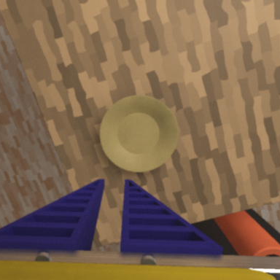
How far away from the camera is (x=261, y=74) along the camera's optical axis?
36.5cm

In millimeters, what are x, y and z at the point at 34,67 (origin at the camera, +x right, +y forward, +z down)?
(-208, 343, -142)

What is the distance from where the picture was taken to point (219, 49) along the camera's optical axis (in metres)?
0.353

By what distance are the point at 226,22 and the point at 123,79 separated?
21.2 centimetres

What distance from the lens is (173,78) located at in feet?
1.179

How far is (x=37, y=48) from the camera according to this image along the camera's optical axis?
0.336 metres

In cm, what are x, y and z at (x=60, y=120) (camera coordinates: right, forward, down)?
(-16.4, 36.5, -4.0)

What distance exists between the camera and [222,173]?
40.2cm

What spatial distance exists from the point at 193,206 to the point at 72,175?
0.273 meters

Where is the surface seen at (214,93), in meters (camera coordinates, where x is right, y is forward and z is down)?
(0.143, 0.368, -0.091)

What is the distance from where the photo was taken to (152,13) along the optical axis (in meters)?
0.335

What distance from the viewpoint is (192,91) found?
366mm

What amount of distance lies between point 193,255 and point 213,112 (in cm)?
34.8

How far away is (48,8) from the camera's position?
324 millimetres

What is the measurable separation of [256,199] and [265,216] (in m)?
1.287

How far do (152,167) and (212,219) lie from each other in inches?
23.40

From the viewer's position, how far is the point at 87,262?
0.059m

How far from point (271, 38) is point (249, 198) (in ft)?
1.035
